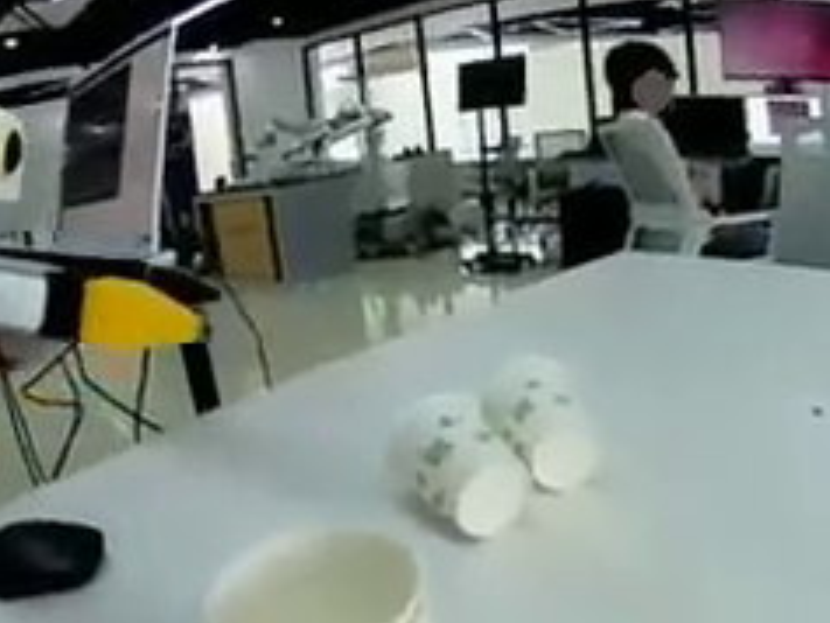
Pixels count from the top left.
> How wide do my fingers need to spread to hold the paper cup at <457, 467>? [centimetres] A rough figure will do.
I'd put it at 6 centimetres.
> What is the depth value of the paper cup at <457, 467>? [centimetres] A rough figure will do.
44 centimetres, roughly.
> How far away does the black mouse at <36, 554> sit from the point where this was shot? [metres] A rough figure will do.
Depth: 0.43 metres.
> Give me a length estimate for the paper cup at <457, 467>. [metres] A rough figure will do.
Best guess, 0.09 metres.
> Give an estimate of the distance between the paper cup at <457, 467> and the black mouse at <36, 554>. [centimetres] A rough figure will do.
The distance is about 29 centimetres.
